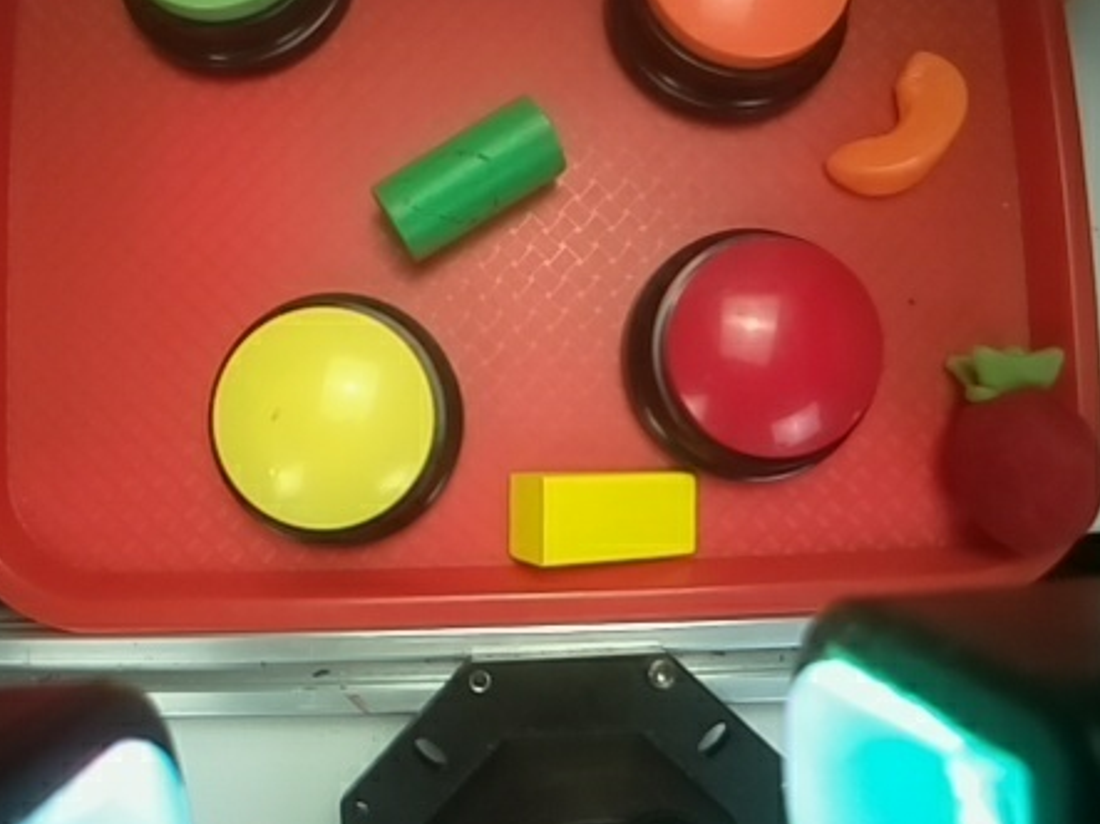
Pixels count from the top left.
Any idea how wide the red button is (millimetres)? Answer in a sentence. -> The real width of the red button is roughly 73 millimeters.
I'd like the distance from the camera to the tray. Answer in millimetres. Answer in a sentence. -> From the viewpoint of this photo, the tray is 290 millimeters away.
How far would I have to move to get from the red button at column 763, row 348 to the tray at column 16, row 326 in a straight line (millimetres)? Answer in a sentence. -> The red button and the tray sit about 260 millimeters from each other.
